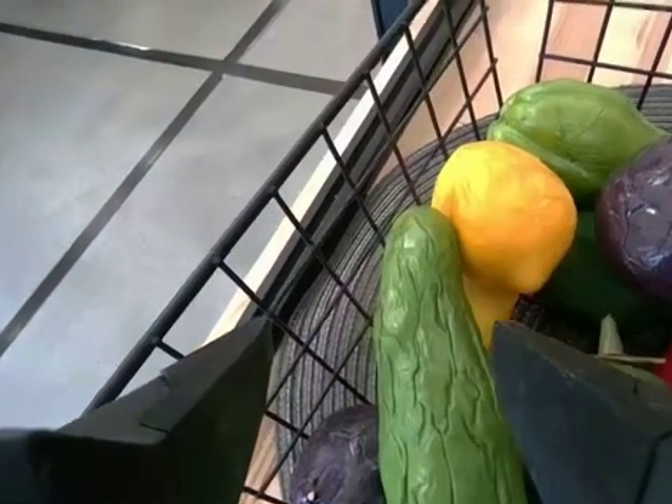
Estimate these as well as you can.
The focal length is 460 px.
Question: Assuming the lens faces north, is the green pepper seen at <569, 120> east or west of the cucumber seen at <452, 471>?
Answer: east

Question: If the green pepper seen at <569, 120> were dragged vertically to the bottom of the photo, would the bottom-right quarter contain it?
Answer: yes

Question: If the robot turned its wrist camera as little as possible so that the cucumber seen at <452, 471> just slipped out of view, would it turn right or left?
Answer: left

Question: To stretch a string straight from the camera to one object, which needs the shorter string, the green pepper seen at <569, 120> or the cucumber seen at <452, 471>?
Answer: the cucumber

